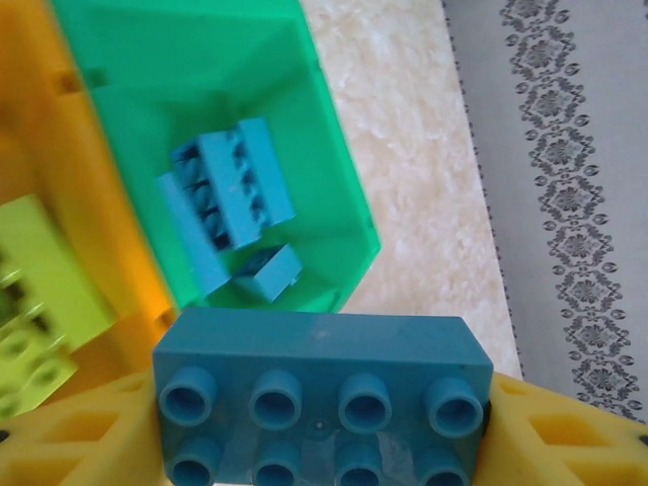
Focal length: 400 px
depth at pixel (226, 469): 0.08m
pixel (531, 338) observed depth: 0.55m
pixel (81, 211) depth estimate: 0.15m
